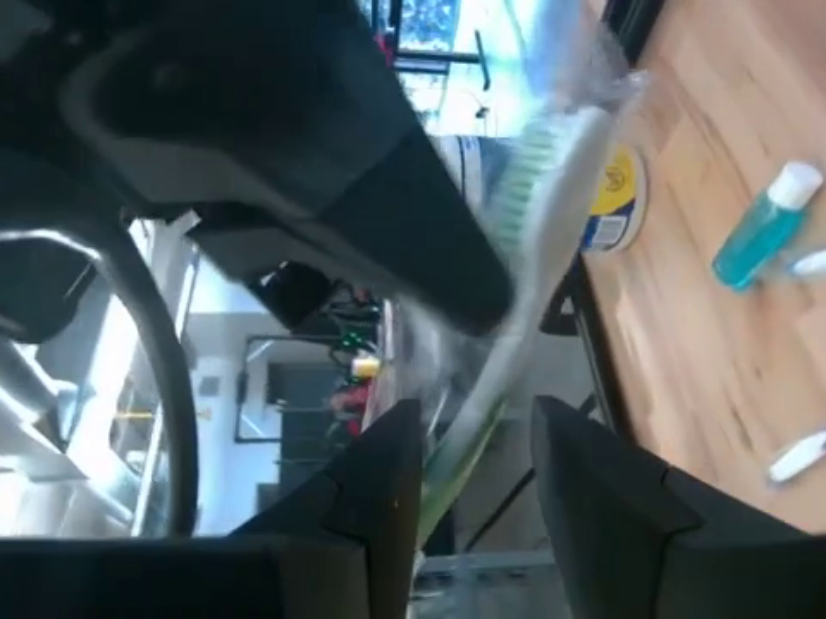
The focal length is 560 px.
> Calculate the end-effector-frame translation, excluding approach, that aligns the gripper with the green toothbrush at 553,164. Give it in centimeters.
right: 1.3; up: 4.6
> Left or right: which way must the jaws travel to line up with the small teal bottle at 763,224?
right
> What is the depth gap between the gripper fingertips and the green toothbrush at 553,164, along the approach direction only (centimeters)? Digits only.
1.4
